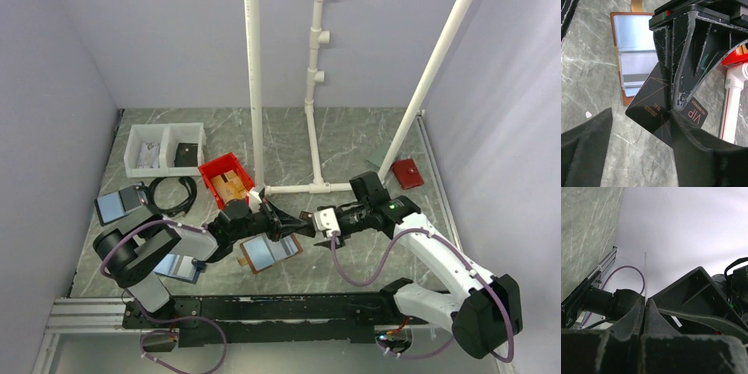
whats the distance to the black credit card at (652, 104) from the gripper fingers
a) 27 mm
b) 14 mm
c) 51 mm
b
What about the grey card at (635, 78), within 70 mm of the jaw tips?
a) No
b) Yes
a
